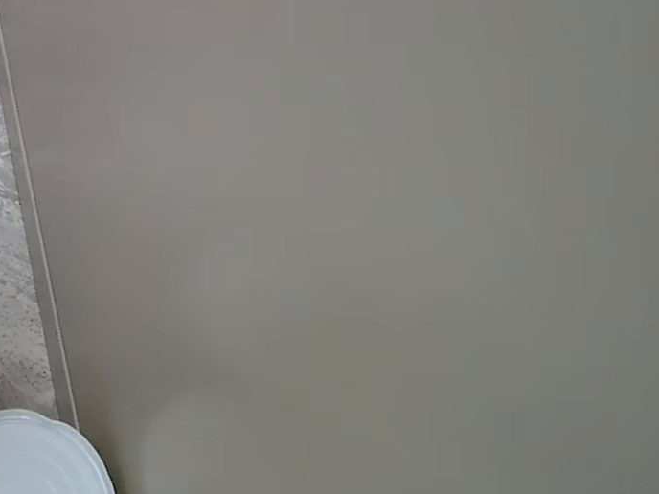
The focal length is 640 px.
[request] Could you estimate how far pixel (66, 477) is from the camera?
A: 387 millimeters
B: 656 millimeters
C: 135 millimeters
D: 228 millimeters
[reply] D
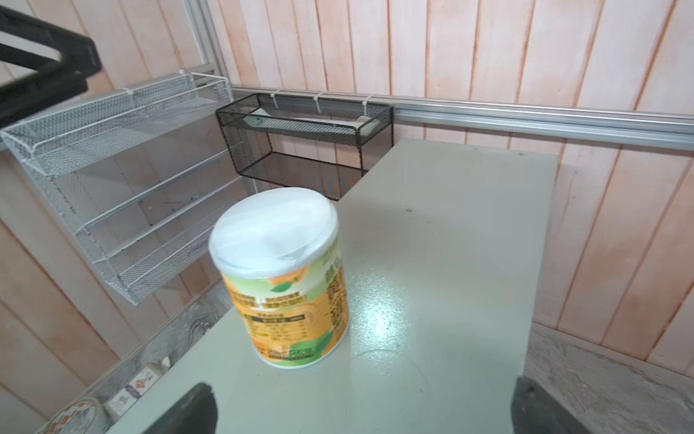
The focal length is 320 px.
[request] Could you estimate how far pixel (293, 27) is from the camera?
A: 935 millimeters
B: 614 millimeters
C: 1423 millimeters
D: 2167 millimeters
[reply] B
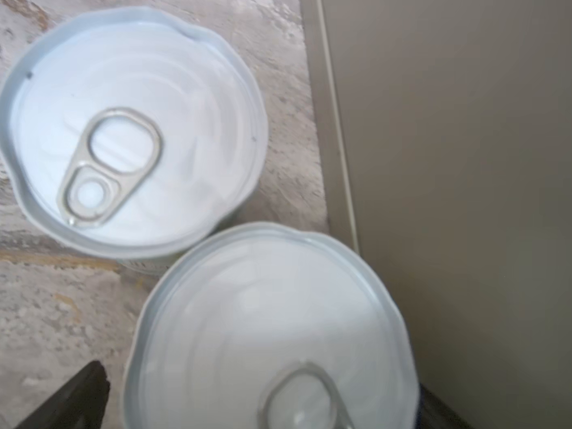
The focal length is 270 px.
[request] Could you estimate how far pixel (172, 88) is from the camera?
A: 46 millimeters
B: 134 millimeters
C: 79 millimeters
[reply] C
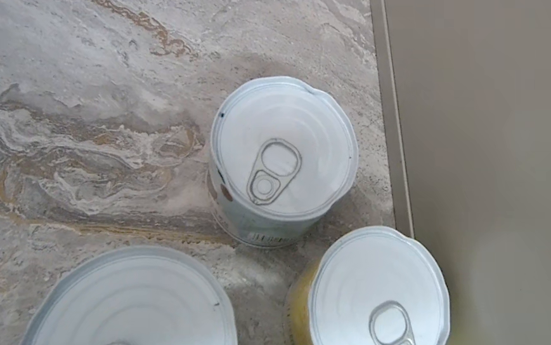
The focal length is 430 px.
[request] Could you estimate how far pixel (524, 310) is from the camera?
A: 167 millimeters
B: 79 millimeters
[reply] A
